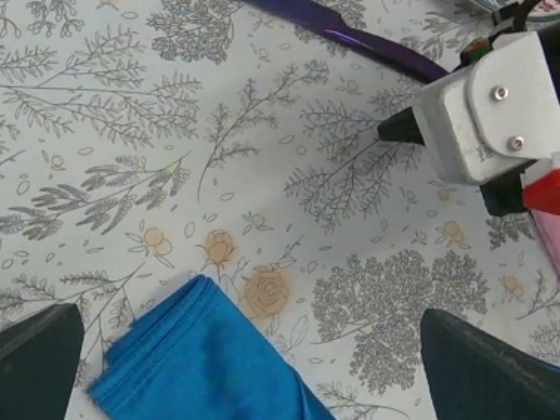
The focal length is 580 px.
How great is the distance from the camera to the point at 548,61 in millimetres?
275

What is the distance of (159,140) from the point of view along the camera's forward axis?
342 millimetres

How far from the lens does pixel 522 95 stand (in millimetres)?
216

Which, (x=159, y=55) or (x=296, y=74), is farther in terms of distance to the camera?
(x=296, y=74)

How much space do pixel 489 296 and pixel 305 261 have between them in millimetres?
138

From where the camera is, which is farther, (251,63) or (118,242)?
(251,63)

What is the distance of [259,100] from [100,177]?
0.364ft

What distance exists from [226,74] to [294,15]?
0.221ft

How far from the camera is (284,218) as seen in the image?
360 millimetres

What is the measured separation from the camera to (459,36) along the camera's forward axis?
442 mm

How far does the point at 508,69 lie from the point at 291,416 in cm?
21.1

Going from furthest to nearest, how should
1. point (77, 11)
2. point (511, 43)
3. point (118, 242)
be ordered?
point (77, 11) > point (118, 242) > point (511, 43)

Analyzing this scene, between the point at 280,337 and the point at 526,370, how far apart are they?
0.252 metres

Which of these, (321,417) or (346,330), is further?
(346,330)

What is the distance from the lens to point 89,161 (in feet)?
1.067

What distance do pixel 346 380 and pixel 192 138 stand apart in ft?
0.570

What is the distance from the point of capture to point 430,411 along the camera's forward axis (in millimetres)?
368

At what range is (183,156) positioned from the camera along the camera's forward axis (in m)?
0.345

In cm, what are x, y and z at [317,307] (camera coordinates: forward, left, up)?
(35.5, -2.3, -6.0)

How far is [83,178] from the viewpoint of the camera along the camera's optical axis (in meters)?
0.322

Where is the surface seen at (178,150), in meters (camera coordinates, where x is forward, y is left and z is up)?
(0.345, 0.060, 0.035)

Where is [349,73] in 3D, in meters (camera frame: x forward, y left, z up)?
(0.400, -0.046, 0.091)

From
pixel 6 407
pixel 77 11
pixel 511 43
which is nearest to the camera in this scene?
pixel 6 407
